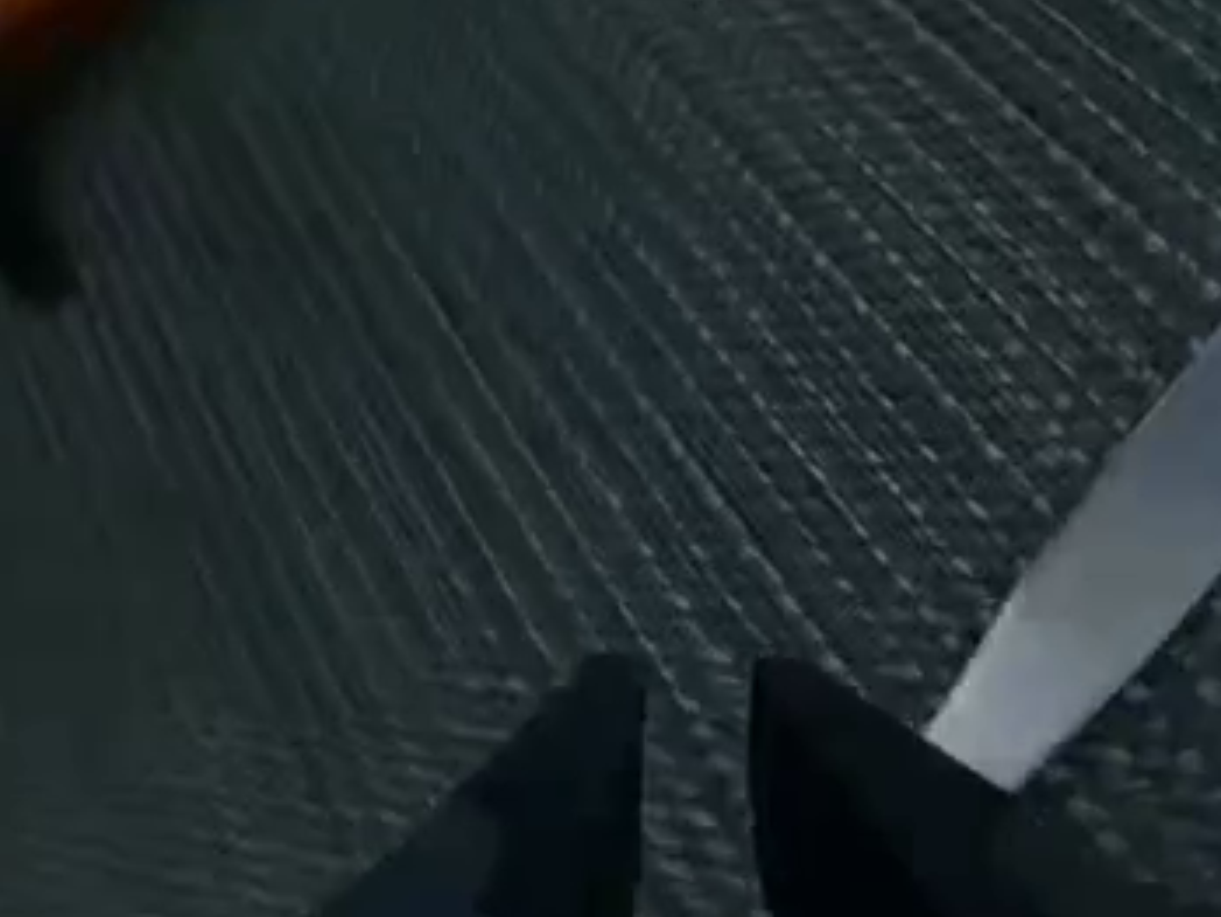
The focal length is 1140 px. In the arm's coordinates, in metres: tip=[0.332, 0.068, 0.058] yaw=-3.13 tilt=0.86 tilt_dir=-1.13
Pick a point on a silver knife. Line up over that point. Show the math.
Silver knife: pixel (1201, 467)
Going straight down, the gripper lands at: (842, 796)
Offset right in the picture ~ 0.052 m
Offset up in the picture ~ 0.039 m
Picture right, in the arm's axes = (cos(yaw), sin(yaw)) = (cos(-3.13), sin(-3.13)) = (-1.000, -0.012)
Picture up, in the arm's axes = (-sin(yaw), cos(yaw)) = (0.012, -1.000)
Move = offset right * picture right + offset up * picture up = 0.052 * (-1.000, -0.012) + 0.039 * (0.012, -1.000) = (-0.052, -0.040) m
Goal = tip + move = (0.332, 0.068) + (-0.052, -0.040) = (0.280, 0.028) m
Length of the move = sqrt((-0.052)**2 + (-0.040)**2) = 0.066 m
Lined up before the move (within 0.02 m)? 0.066 >= 0.02, so no
